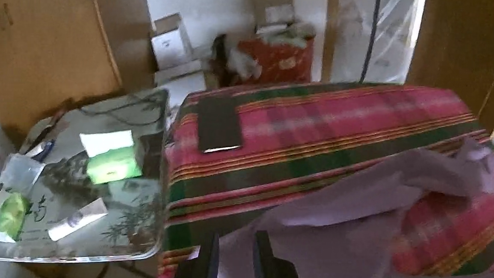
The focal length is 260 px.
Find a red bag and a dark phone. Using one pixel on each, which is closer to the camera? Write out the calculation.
Red bag: pixel (277, 57), depth ≈ 113.4 cm
Dark phone: pixel (218, 128), depth ≈ 48.0 cm
Comparison: 48.0 < 113.4
Answer: dark phone
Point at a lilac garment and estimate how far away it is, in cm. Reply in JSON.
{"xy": [347, 211], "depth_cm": 32.9}
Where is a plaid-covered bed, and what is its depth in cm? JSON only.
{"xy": [325, 125], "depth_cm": 48.0}
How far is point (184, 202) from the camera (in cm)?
38.2
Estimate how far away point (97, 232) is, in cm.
50.0
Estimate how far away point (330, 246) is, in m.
0.307
